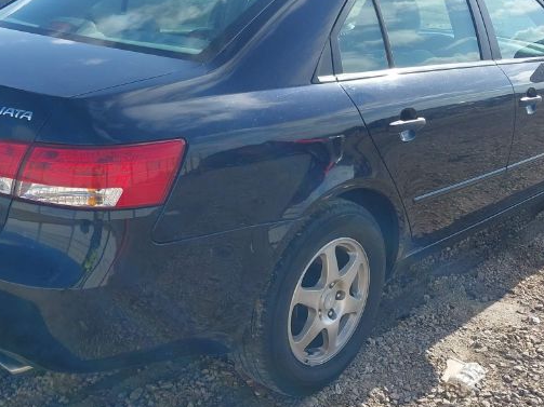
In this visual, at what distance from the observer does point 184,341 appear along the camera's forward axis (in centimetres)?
245

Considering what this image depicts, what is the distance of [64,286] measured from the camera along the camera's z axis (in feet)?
6.93

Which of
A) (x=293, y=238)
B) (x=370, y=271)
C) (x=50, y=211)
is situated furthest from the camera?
(x=370, y=271)

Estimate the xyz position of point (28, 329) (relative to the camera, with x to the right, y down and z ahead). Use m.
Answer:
(-0.71, 0.37, 2.18)

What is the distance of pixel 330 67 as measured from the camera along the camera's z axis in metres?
2.79

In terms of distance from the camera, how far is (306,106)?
261 cm

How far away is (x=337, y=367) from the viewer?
3.05 metres

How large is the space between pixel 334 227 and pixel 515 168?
61.7 inches

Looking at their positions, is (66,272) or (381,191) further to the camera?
(381,191)

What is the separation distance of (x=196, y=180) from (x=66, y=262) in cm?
45

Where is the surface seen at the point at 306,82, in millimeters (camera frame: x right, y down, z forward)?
(122, -429, 2672)

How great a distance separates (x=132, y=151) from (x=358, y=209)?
105cm

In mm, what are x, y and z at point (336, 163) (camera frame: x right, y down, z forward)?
(230, -143, 2700)

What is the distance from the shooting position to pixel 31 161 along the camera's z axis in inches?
82.6

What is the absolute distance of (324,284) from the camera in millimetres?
2901

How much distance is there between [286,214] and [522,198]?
2121mm

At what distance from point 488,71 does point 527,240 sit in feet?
4.91

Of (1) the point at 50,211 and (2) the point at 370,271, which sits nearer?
(1) the point at 50,211

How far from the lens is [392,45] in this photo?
3.15 meters

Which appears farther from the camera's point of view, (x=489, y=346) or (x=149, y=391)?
(x=489, y=346)

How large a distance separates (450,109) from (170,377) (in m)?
1.62

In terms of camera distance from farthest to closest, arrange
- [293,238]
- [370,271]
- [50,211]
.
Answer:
1. [370,271]
2. [293,238]
3. [50,211]

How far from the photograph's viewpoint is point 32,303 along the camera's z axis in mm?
2137
